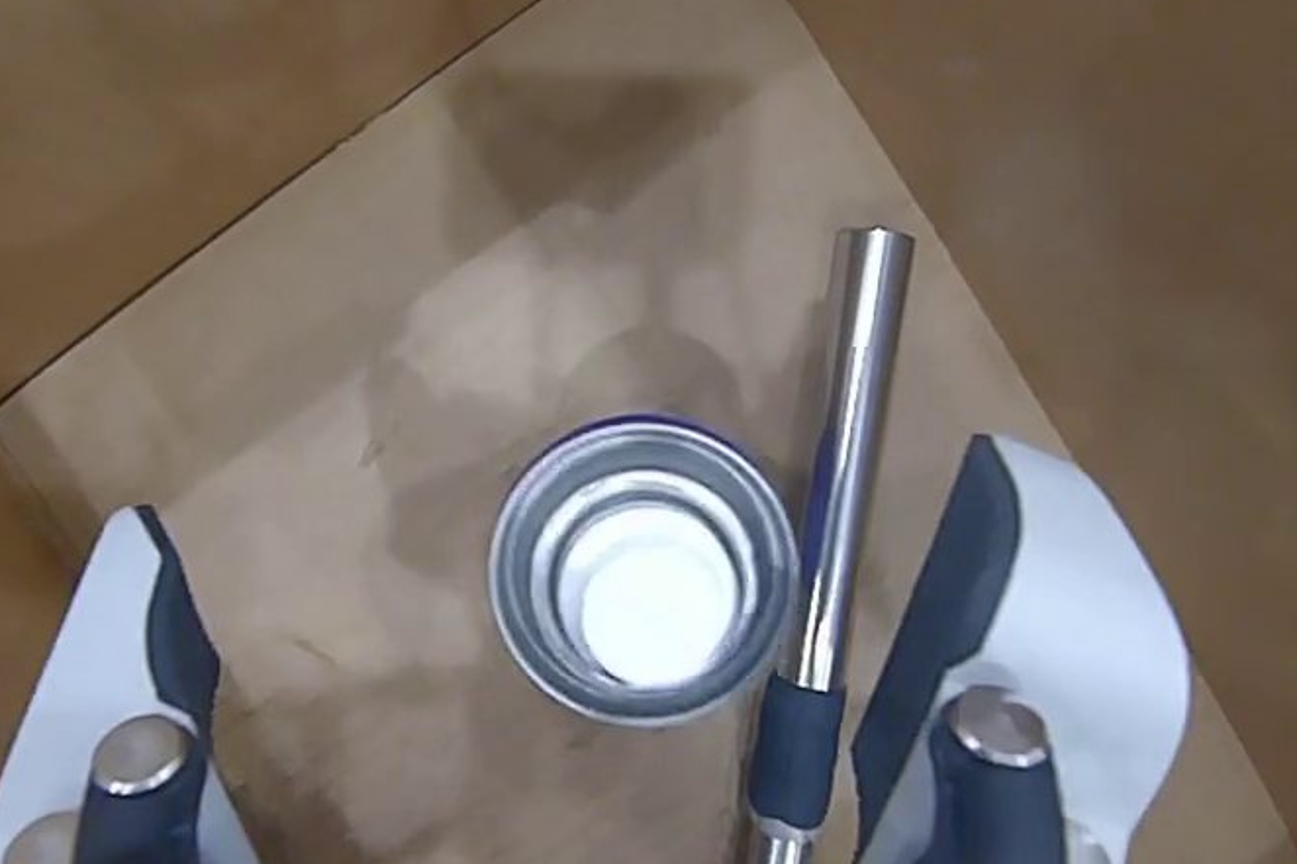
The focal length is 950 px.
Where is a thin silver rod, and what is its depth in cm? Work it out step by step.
Position in the image: (868, 279)
Opposite edges: (807, 689), (878, 228)
Apparent size = sqrt((878 - 807)^2 + (689 - 228)^2) = 466 px
Physical size ≈ 10.3 cm
Depth = focal length * physical size / apparent size = 950 * 10.3 / 466 = 21.0 cm
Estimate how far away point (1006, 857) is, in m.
0.074
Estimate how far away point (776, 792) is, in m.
0.218
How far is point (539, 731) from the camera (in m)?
0.235
